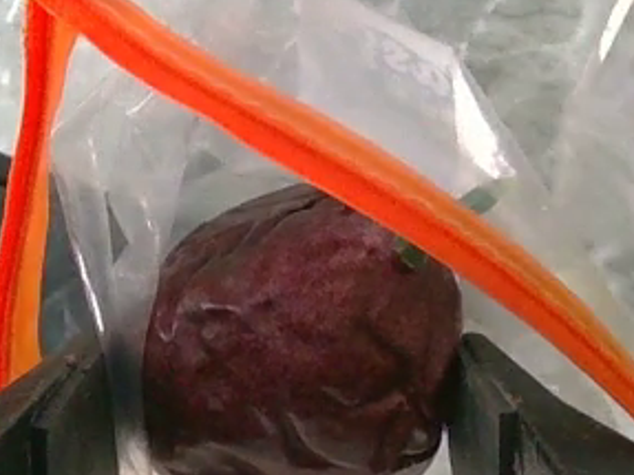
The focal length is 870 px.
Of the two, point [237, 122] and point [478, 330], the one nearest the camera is point [237, 122].
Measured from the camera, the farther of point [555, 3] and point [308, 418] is point [555, 3].
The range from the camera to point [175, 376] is 13.0 cm.
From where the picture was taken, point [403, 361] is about 12.8 cm away.
